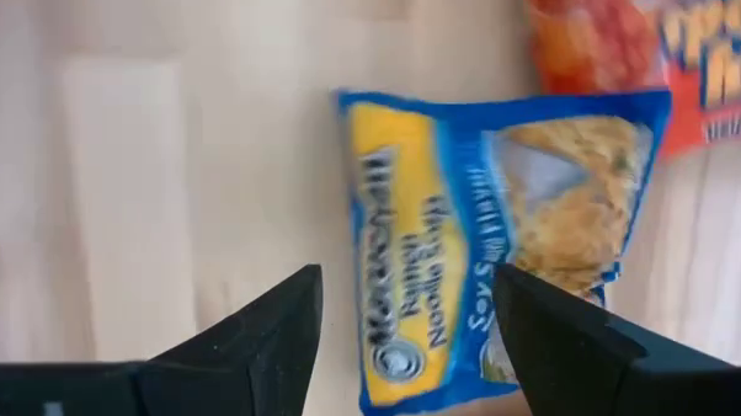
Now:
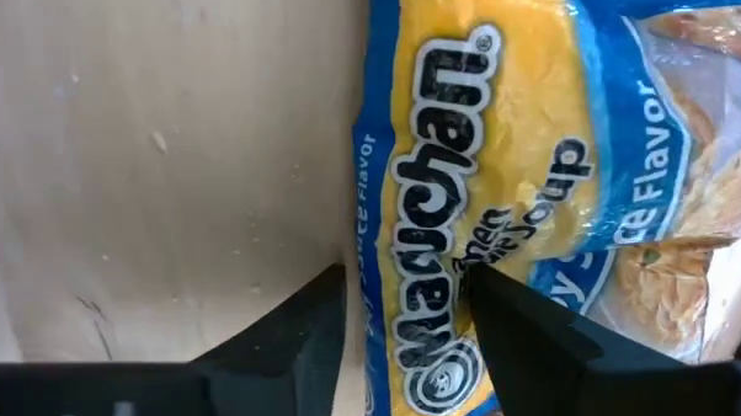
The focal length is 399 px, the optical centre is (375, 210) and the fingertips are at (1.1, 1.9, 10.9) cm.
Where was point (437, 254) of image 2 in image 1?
[385, 268]
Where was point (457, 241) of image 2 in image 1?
[394, 259]
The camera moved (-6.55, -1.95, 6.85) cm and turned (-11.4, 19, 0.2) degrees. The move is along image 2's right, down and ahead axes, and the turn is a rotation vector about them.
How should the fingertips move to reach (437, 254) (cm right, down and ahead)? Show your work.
In image 1: (385, 268)
Lens distortion: small
With the camera's turn undone = (385, 268) rotated by (11.4, -19, -0.2) degrees = (249, 189)
Disparity in x = 249 - 437 = -188 px
Pixels from centre = 249 - 375 = -126 px
Depth = (focal length * move right - pixels from centre * move ahead) / disparity = (399 * (-6.55) - (-126) * 6.85) / (-188) = (-2613.45 - (-863.1)) / (-188) = -1750.35 / (-188) = 9.3 cm
Right of the camera = (x - centre x) * depth / focal length = (437 - 375) * 9.3 / 399 = 1.4 cm
Down from the camera = (y - centre y) * depth / focal length = (254 - 210) * 9.3 / 399 = 1.0 cm
Offset = (right, down, depth) - fingertips = (1.4, 1.0, 9.3) - (1.1, 1.9, 10.9) = (0.3, -0.9, -1.6) cm
Would closing now pinch that exact spot? maybe
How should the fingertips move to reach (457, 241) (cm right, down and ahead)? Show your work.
In image 1: (394, 259)
Lens distortion: small
With the camera's turn undone = (394, 259) rotated by (11.4, -19, -0.2) degrees = (258, 179)
Disparity in x = 258 - 457 = -199 px
Pixels from centre = 258 - 375 = -117 px
Depth = (focal length * move right - pixels from centre * move ahead) / disparity = (399 * (-6.55) - (-117) * 6.85) / (-199) = (-2613.45 - (-801.45)) / (-199) = -1812 / (-199) = 9.1 cm
Right of the camera = (x - centre x) * depth / focal length = (457 - 375) * 9.1 / 399 = 1.9 cm
Down from the camera = (y - centre y) * depth / focal length = (241 - 210) * 9.1 / 399 = 0.7 cm
Offset = (right, down, depth) - fingertips = (1.9, 0.7, 9.1) - (1.1, 1.9, 10.9) = (0.8, -1.2, -1.8) cm
Would closing now pinch that exact spot? maybe
